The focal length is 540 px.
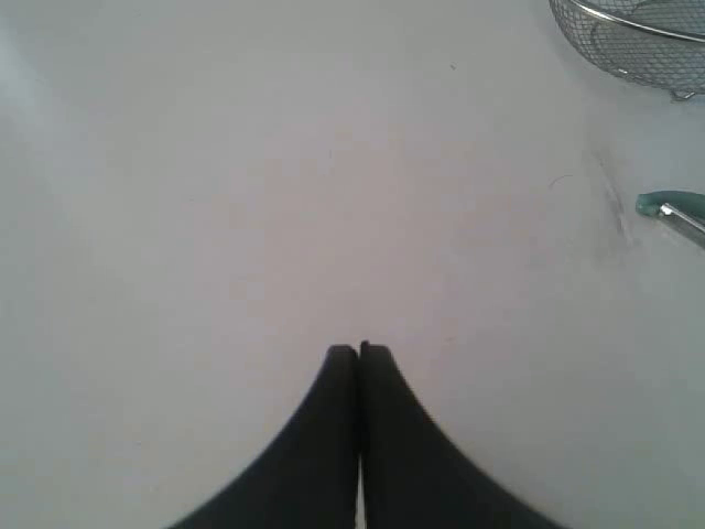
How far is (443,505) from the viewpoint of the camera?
2.49 inches

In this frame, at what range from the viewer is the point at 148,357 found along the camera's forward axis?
24.8cm

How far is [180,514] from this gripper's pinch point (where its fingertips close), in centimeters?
13.0

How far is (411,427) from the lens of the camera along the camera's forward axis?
3.29 inches

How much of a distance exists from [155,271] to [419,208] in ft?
0.47

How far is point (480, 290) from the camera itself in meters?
0.26

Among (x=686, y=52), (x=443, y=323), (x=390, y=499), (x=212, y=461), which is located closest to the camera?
(x=390, y=499)

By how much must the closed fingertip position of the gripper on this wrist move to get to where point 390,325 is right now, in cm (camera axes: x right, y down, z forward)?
(1.7, 0.8, 13.2)

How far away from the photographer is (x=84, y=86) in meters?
0.40

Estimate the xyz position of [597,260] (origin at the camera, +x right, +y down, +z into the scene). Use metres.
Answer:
(0.122, 0.010, 0.269)

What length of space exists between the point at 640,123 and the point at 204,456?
30.7cm

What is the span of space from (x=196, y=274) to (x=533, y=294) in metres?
0.17

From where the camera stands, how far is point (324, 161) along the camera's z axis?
1.082ft

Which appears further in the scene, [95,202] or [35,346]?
[95,202]

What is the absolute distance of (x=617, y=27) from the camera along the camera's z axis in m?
0.30

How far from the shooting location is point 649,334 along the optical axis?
24.1 cm

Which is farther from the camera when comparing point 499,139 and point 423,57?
point 423,57

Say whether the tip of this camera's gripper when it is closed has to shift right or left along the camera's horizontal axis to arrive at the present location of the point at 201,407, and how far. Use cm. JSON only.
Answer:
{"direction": "left", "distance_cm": 6.5}

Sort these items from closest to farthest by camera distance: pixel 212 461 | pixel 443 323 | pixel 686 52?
pixel 212 461
pixel 443 323
pixel 686 52

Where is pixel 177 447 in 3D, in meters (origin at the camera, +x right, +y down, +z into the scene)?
(-0.070, 0.084, 0.221)

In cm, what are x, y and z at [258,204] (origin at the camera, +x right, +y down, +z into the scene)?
(-5.3, -2.0, 30.9)

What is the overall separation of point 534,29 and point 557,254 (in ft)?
0.72

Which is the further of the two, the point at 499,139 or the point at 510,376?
the point at 499,139

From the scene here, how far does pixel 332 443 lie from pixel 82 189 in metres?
0.30

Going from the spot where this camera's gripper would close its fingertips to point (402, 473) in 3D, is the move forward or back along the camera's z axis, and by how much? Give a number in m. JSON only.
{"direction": "back", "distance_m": 0.049}

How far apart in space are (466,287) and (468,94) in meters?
0.16

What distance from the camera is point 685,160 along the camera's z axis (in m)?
0.31
